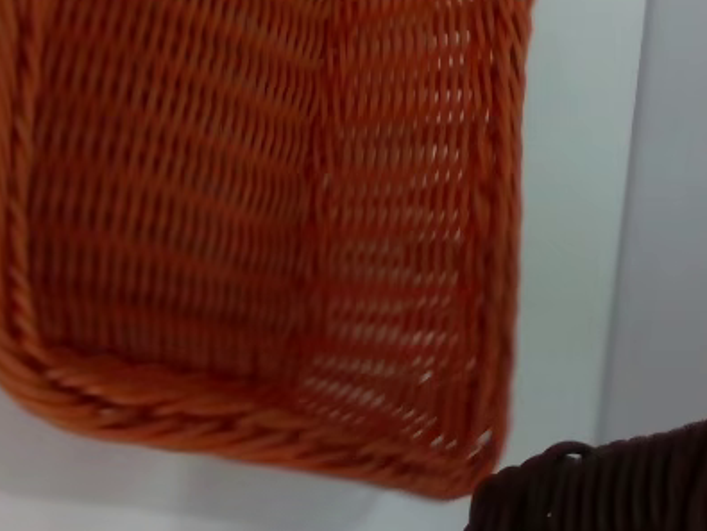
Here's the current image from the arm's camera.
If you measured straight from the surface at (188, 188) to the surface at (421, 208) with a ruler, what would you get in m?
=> 0.091 m
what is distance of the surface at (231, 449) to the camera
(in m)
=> 0.293 m
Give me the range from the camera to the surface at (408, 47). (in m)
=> 0.441 m
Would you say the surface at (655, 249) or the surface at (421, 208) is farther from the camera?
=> the surface at (655, 249)
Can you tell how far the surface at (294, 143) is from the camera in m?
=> 0.432 m
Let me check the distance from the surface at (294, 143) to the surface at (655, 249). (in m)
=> 0.249 m
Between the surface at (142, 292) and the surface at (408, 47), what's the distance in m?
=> 0.152 m
